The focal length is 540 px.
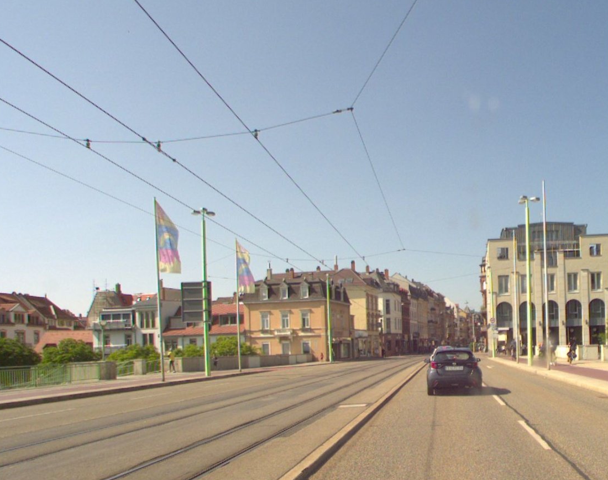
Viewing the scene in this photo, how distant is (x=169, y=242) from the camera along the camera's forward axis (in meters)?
32.5

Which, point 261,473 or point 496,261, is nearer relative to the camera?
point 261,473

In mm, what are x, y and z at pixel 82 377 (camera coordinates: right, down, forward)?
(-12781, 8278, 35245)

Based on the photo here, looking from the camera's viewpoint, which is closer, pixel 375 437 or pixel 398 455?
pixel 398 455

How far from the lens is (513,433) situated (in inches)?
320

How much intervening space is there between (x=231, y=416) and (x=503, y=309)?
57339 mm

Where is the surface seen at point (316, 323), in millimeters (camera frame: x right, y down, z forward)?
(1846, 10637, 71030)

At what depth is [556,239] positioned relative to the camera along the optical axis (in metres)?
64.0

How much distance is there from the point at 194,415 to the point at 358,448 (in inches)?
243

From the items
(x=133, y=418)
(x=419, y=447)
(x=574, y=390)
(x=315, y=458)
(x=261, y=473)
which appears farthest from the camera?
(x=574, y=390)

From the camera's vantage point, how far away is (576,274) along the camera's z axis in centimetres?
6115

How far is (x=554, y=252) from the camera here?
210 ft

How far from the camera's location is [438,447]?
743cm

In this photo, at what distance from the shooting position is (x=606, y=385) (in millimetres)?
14894

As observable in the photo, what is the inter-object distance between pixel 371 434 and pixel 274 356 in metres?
50.7

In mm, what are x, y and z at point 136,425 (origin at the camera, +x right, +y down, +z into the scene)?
(-3315, 3756, 11599)

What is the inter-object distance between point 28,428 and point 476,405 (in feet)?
33.2

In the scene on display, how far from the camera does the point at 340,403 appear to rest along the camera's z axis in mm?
13889

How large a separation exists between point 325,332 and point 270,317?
25.9 ft

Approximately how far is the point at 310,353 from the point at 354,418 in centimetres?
6088

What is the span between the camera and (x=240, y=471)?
6.27 meters

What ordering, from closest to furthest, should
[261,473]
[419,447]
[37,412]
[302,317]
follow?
[261,473], [419,447], [37,412], [302,317]

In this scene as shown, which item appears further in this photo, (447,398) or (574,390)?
(574,390)
